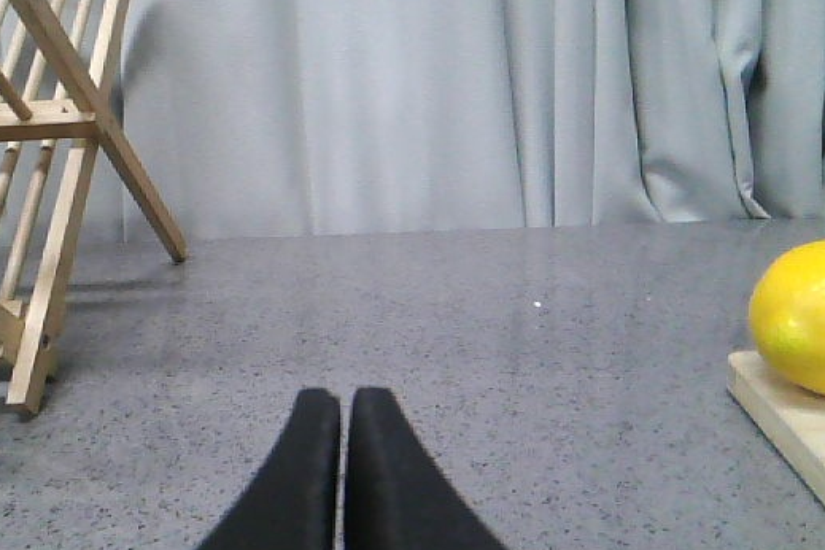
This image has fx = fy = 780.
What is the forward (approach-axis) distance from the jaw tips to the lemon? [cm] 19.0 cm.
Is the lemon left or right of the gripper, and by how much? [cm] Right by 18.8 cm.
